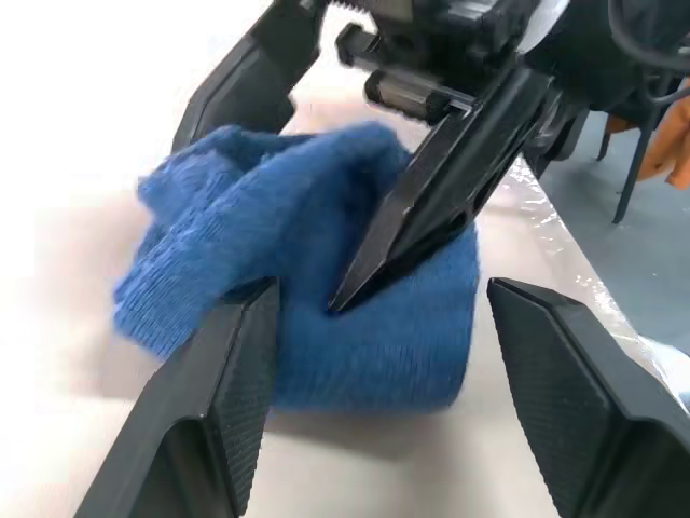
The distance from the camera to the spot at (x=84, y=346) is 9.9 cm.
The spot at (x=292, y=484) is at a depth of 8.8 cm.
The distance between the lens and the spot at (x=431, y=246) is 10.1 cm.
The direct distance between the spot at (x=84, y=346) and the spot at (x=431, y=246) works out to 8.5 cm.
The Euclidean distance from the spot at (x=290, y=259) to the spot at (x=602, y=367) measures 6.4 cm.
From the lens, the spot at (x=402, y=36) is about 11.3 cm away.
